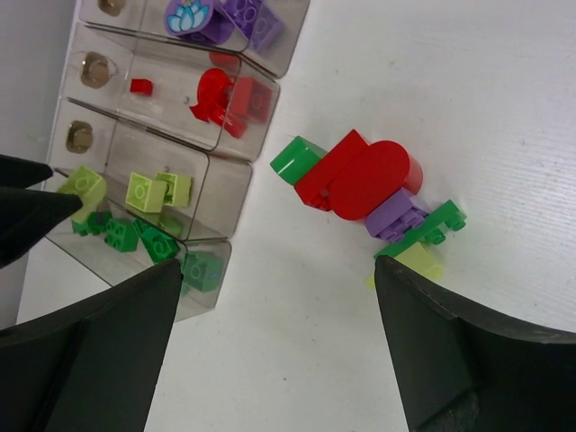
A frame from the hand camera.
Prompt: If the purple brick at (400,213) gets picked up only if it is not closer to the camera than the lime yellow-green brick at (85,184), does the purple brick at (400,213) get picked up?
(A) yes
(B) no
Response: B

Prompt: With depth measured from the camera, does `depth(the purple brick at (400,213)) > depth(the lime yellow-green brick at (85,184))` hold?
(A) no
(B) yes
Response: A

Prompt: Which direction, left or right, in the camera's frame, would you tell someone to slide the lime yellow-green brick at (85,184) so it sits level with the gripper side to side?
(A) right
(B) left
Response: A

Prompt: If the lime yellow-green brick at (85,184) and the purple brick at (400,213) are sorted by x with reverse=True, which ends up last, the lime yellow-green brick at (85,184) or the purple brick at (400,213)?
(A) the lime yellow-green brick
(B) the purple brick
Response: A

